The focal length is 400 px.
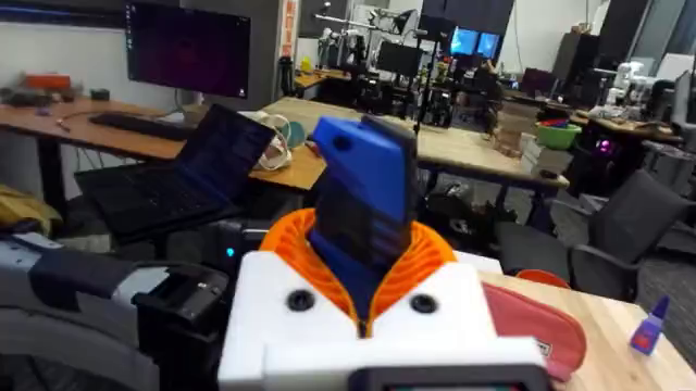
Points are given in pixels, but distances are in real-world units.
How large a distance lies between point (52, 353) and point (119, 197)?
509 mm

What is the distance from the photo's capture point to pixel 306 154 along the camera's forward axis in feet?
5.377

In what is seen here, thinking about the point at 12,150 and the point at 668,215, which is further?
the point at 12,150

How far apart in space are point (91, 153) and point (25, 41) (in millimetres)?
602

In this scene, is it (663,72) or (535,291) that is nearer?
(535,291)

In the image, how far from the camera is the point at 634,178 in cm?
161.5

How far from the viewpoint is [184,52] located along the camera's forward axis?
5.633 ft

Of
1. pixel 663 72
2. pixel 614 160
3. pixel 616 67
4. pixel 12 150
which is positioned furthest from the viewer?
pixel 616 67

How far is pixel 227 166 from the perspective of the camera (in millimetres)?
937

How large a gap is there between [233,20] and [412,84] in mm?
3088

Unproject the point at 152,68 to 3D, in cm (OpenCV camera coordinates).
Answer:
(-90.3, -54.6, 179.1)

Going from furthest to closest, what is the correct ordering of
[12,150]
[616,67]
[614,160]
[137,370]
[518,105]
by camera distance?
[616,67] > [614,160] > [518,105] > [12,150] > [137,370]

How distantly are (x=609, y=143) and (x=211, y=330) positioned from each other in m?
3.979

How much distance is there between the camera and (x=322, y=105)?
2.584 metres

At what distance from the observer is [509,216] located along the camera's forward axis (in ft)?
7.827

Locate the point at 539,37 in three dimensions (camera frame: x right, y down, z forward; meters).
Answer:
(2.354, -1.926, 5.012)

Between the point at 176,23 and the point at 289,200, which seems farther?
the point at 176,23

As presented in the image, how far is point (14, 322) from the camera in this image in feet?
1.301

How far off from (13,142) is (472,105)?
4620mm

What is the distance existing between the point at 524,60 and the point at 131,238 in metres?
5.397

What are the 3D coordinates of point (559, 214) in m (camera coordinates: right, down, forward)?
(1.592, 0.192, 3.071)

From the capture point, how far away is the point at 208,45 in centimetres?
167.4

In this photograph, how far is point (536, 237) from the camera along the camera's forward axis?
66.01 inches
